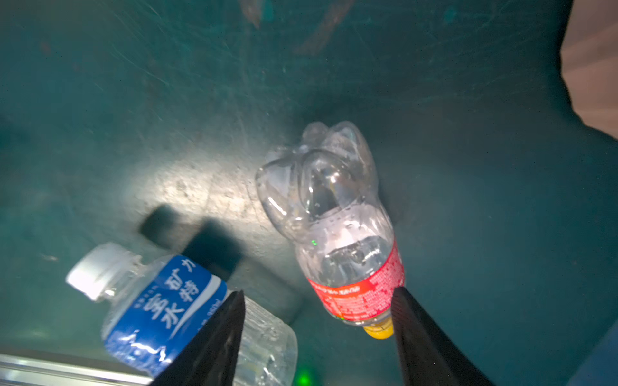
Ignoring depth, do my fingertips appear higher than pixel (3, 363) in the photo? yes
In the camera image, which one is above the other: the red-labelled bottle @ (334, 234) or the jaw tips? the red-labelled bottle @ (334, 234)
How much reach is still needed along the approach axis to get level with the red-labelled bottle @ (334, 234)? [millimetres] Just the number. 22
